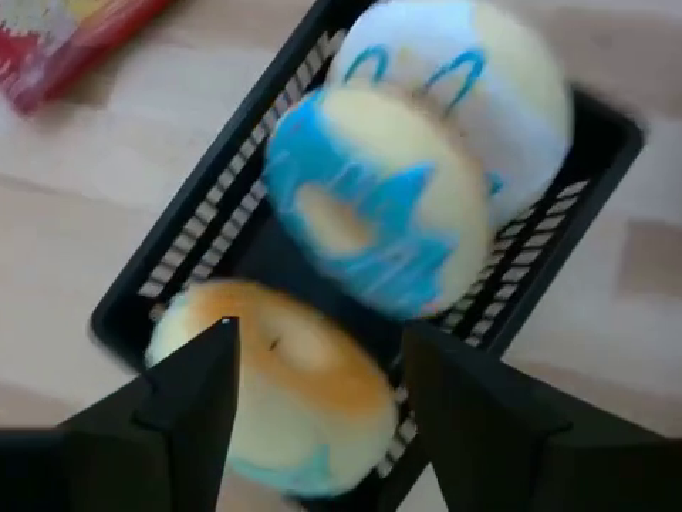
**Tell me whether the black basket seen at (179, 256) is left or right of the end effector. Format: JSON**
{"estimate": "left"}

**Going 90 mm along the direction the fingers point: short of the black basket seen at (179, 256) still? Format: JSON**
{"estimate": false}

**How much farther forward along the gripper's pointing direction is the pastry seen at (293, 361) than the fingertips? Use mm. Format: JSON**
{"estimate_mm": 22}

